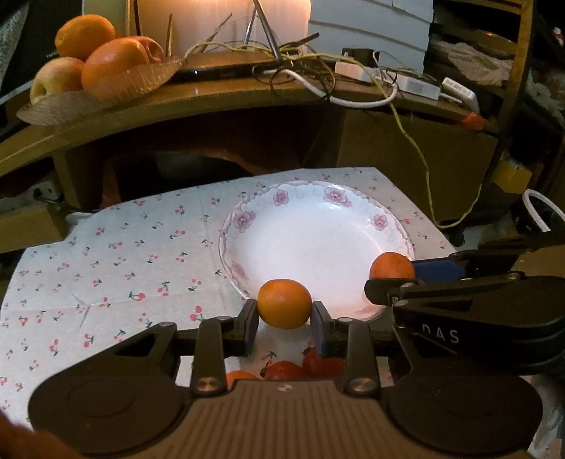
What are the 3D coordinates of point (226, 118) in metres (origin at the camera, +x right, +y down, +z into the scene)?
(-0.095, -0.204, 0.385)

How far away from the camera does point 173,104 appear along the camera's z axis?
24.1 cm

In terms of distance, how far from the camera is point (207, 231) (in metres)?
0.280

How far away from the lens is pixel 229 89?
0.877 feet

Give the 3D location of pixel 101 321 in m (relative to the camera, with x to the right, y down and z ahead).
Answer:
(-0.167, 0.071, 0.191)

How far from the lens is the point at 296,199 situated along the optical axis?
0.293 m

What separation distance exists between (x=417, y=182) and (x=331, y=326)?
0.431 meters

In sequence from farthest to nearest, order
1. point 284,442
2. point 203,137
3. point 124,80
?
point 203,137 → point 124,80 → point 284,442

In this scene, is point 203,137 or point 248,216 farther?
point 203,137

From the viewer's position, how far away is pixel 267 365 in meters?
0.184

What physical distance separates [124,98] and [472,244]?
94.7 centimetres

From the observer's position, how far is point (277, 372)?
16.0 cm

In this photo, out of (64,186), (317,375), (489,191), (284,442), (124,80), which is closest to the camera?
(284,442)

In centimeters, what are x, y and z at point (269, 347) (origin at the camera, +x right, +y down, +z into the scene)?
(-1.1, 8.0, 19.4)

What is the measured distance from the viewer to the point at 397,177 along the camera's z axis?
426 millimetres

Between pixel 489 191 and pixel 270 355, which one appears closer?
pixel 270 355

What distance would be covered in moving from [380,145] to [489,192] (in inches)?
25.48

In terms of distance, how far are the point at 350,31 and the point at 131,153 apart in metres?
0.590

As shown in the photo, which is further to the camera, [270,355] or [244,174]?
[244,174]

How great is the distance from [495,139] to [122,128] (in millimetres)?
707

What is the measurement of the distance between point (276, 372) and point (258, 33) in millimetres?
691

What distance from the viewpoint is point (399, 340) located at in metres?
0.080

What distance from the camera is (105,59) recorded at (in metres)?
0.174
